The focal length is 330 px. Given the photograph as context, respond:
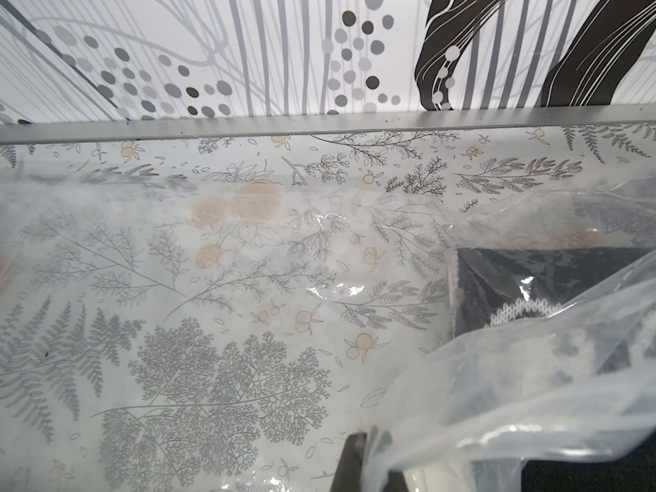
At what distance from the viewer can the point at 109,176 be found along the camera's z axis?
1.062ft

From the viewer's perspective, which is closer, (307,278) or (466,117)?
(307,278)

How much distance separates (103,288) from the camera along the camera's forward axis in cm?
28.1

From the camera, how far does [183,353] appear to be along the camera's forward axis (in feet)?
0.826

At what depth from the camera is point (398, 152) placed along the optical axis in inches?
11.64

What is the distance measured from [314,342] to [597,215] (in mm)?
243

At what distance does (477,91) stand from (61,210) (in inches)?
15.26

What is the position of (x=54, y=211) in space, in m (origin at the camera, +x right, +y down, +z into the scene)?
(-0.232, -0.027, 0.315)

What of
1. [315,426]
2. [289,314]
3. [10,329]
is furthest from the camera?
[10,329]

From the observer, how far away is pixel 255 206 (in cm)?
29.2

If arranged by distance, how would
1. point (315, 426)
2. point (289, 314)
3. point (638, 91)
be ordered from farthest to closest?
1. point (638, 91)
2. point (289, 314)
3. point (315, 426)

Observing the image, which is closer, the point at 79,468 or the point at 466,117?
the point at 79,468

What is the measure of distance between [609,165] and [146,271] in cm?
39.3

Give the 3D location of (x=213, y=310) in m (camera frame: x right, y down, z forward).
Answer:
(-0.085, 0.046, 0.262)

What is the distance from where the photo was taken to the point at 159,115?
0.363 m

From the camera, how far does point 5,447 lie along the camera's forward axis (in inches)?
9.61

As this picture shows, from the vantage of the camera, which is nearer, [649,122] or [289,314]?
[289,314]

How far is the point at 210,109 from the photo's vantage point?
0.353m

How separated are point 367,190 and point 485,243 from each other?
0.104 meters

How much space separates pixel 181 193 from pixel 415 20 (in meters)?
0.237

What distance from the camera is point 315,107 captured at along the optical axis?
0.341m

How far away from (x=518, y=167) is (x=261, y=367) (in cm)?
25.8

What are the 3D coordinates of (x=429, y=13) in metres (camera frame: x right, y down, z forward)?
(0.081, -0.170, 0.259)
